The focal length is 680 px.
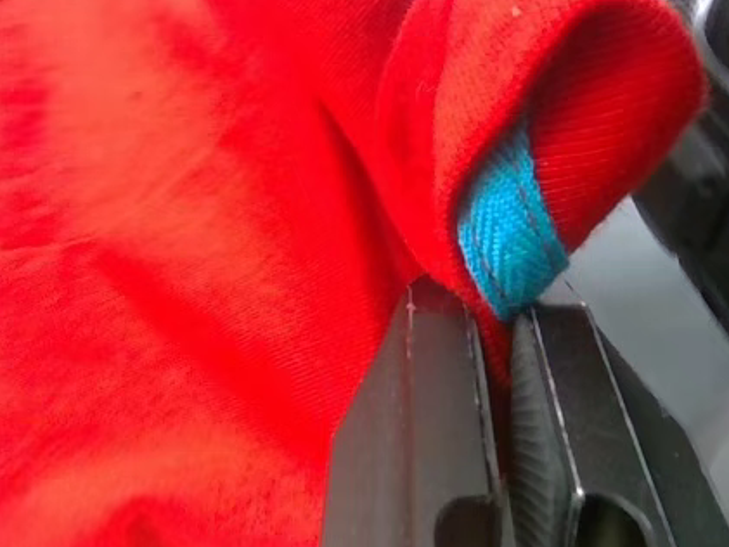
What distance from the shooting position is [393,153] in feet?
0.277

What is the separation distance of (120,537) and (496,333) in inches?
2.63

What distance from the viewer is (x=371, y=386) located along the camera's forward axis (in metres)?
0.072

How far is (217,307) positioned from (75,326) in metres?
0.027

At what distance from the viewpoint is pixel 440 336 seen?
72mm

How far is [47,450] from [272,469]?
0.037 m

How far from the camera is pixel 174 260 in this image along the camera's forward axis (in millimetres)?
109

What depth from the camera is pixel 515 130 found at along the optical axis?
0.068m

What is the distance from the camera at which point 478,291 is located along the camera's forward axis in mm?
74

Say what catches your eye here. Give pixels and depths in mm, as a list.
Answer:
- blue strip [509, 227]: 71 mm

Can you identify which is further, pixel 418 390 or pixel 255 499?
pixel 255 499

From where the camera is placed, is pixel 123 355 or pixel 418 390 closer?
pixel 418 390

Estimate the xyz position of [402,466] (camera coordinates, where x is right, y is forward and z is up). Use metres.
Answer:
(0.003, 0.063, -0.017)

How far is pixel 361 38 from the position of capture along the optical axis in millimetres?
88

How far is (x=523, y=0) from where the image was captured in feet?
0.209

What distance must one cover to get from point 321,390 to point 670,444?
5.2cm

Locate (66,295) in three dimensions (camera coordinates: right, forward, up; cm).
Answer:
(-4.9, 11.6, -0.3)
